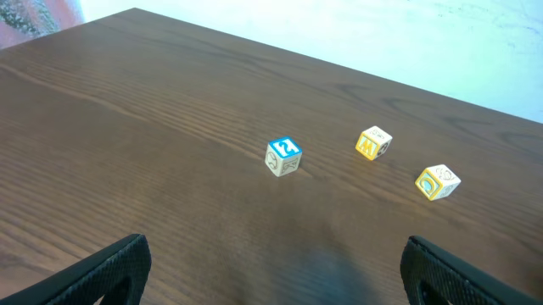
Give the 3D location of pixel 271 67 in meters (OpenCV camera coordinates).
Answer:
(-0.006, -0.163, 0.523)

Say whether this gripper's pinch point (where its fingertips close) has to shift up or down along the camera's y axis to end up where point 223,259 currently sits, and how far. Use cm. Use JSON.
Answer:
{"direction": "down", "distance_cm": 5.8}

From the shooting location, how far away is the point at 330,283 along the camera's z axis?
9.28 inches

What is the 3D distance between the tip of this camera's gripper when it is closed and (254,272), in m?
0.154

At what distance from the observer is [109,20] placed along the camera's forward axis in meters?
0.567

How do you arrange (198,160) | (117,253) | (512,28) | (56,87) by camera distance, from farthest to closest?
(512,28) > (56,87) > (198,160) > (117,253)

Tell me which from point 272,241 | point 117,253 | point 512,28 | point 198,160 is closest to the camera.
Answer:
point 117,253

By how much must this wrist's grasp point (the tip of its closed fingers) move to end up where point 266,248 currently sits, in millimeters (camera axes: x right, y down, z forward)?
(-6, 53, 155)

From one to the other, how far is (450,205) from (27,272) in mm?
418

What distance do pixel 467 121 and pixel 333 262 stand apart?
40.9 cm

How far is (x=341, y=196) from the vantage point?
312 millimetres

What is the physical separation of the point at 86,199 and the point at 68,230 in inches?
1.28

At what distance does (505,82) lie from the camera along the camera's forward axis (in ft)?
1.762

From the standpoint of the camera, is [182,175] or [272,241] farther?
[182,175]

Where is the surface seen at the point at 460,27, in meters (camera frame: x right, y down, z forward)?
(0.348, -0.236, 0.510)

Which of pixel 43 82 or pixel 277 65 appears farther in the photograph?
pixel 277 65

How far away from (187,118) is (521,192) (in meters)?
0.461

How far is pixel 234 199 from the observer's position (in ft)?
0.933

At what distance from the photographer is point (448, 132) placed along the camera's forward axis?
453mm

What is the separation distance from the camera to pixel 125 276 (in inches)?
3.20

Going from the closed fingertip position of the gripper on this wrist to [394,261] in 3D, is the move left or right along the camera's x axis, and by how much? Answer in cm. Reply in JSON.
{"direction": "right", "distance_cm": 11.6}

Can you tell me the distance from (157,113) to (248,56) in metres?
0.246

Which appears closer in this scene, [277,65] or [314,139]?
[314,139]

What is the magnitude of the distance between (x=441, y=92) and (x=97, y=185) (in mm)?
636

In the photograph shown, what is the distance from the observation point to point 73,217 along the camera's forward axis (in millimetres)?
241

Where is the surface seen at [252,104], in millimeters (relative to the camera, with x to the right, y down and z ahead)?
(-33, -74, 419)

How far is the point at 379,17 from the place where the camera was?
0.539 metres
